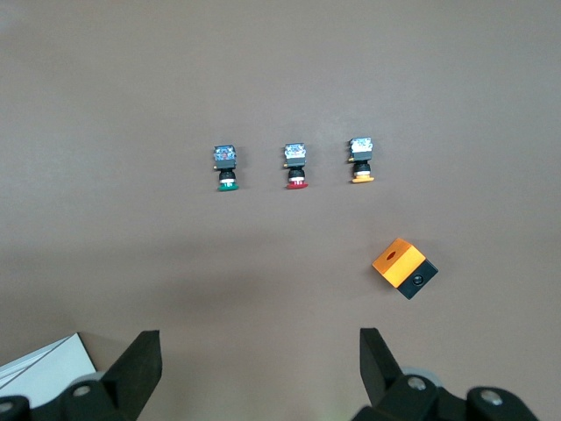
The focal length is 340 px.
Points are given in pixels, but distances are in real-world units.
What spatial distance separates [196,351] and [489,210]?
2.043 feet

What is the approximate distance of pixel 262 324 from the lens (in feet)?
2.16

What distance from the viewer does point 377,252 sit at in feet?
2.10

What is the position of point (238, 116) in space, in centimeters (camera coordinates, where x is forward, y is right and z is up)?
(61.6, -7.9, 17.4)

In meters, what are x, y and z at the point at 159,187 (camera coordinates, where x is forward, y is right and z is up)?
(0.631, -0.230, 0.046)

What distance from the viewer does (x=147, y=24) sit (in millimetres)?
599

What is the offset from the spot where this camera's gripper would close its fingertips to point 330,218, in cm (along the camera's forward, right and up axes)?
(47.2, 10.1, 4.7)

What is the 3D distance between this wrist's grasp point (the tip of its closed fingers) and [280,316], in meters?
0.51

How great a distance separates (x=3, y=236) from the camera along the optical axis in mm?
641

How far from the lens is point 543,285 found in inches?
25.40

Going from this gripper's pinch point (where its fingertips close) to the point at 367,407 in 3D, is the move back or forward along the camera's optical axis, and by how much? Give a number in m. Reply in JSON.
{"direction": "back", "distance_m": 0.077}

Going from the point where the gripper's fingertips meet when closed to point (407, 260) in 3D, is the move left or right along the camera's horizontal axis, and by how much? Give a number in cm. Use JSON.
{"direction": "right", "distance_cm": 21.9}

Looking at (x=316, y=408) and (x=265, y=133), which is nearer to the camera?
(x=265, y=133)

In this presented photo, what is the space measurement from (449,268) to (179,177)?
53.8 centimetres

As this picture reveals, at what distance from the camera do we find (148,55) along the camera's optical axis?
0.60 meters

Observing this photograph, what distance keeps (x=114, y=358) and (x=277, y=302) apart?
1.126 feet

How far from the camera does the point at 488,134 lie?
0.61 m

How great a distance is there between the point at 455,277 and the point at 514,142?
0.892ft

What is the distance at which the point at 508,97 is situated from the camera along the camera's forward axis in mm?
607

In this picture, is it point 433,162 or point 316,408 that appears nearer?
point 433,162

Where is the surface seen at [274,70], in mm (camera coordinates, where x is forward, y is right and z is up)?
(606, -14, 253)

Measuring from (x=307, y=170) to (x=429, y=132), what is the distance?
234 millimetres

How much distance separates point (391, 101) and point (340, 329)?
0.44m

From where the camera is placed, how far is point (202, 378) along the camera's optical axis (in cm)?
67.2
